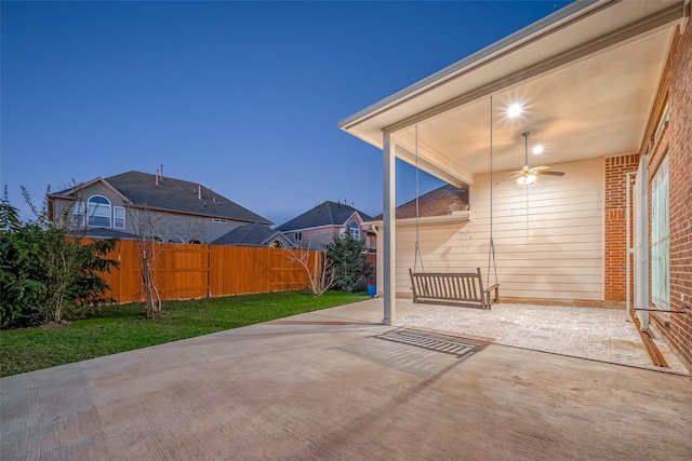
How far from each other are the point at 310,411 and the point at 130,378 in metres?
1.90

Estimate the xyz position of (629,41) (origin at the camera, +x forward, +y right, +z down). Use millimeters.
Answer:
(2924, 2794, -1863)

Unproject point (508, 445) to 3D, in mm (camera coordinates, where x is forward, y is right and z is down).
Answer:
(1692, 927, 1226)

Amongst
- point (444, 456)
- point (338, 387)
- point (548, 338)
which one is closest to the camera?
point (444, 456)

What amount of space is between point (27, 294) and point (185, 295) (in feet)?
12.5

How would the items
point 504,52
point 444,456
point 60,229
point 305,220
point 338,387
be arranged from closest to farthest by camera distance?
1. point 444,456
2. point 338,387
3. point 504,52
4. point 60,229
5. point 305,220

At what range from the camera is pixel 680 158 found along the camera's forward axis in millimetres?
2891

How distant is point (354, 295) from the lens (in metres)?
9.79

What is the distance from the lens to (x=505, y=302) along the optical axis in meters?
7.60

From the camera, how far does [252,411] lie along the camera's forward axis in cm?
212

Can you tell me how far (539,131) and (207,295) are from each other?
9128 mm

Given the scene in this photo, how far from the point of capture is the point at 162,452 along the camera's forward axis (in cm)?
167

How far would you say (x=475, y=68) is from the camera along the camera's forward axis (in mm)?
3523

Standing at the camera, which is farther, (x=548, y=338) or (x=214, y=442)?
(x=548, y=338)

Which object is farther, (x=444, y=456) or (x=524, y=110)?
(x=524, y=110)

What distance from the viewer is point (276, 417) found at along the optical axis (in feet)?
6.72

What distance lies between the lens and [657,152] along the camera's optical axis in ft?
13.5

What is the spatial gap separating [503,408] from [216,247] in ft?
28.5

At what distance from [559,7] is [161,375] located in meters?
5.34

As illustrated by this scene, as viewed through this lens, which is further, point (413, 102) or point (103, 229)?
point (103, 229)

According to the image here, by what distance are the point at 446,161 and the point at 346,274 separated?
564cm

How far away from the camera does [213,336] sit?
435 cm

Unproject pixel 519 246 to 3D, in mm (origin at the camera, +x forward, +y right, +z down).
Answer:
(7586, 4432, 414)
